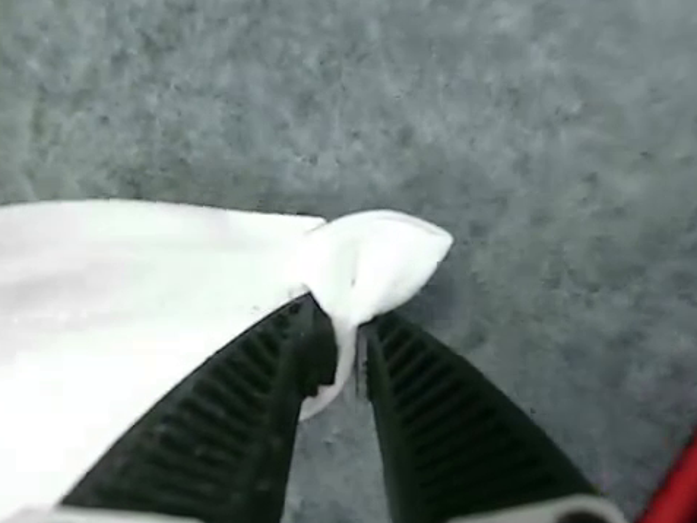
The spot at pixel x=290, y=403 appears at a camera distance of 4.2 inches.
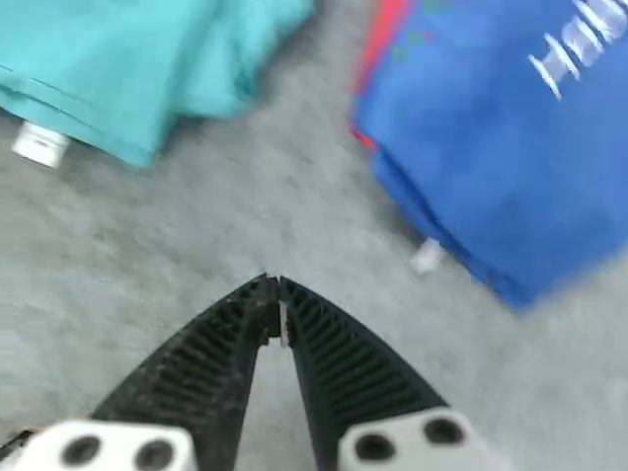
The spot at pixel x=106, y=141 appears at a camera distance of 8.0 inches.
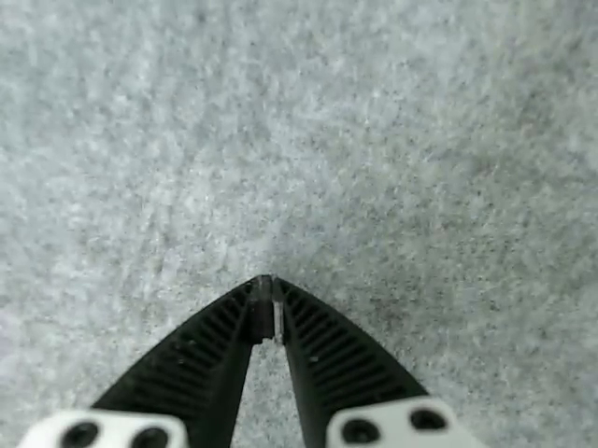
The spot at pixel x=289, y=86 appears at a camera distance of 4.6 inches.
